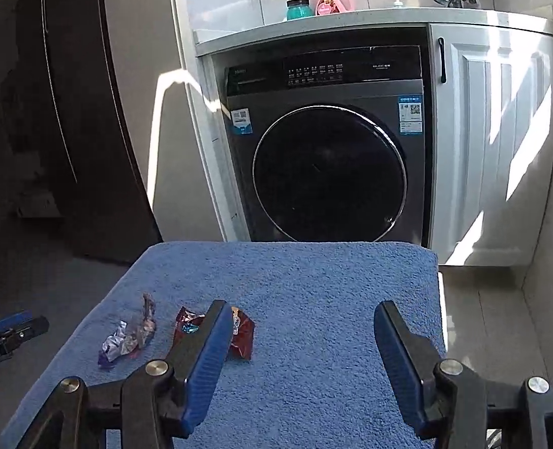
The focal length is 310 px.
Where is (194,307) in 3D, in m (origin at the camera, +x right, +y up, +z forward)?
(-0.136, -0.134, 0.489)

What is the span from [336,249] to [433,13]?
2.210 feet

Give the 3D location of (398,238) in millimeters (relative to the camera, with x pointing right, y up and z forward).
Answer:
(387, -46, 943)

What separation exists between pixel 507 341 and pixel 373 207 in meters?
0.63

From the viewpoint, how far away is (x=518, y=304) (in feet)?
2.80

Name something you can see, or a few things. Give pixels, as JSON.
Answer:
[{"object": "snack packet", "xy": [240, 331]}]

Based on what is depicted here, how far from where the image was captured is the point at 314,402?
30.7cm

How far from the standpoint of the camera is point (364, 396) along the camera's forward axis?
0.30 metres

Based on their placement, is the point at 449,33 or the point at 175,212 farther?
the point at 175,212

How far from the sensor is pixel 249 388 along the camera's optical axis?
13.32 inches

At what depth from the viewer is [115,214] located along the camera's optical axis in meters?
1.38

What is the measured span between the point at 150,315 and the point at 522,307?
3.762 ft

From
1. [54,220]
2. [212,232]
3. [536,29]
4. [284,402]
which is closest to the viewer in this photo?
[284,402]

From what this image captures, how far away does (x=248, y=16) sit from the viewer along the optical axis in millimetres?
1191

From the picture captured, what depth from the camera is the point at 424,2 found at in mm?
1013

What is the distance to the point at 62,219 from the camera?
5.472 feet

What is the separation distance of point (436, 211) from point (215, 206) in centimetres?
73.1

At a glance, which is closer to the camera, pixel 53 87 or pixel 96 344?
pixel 96 344
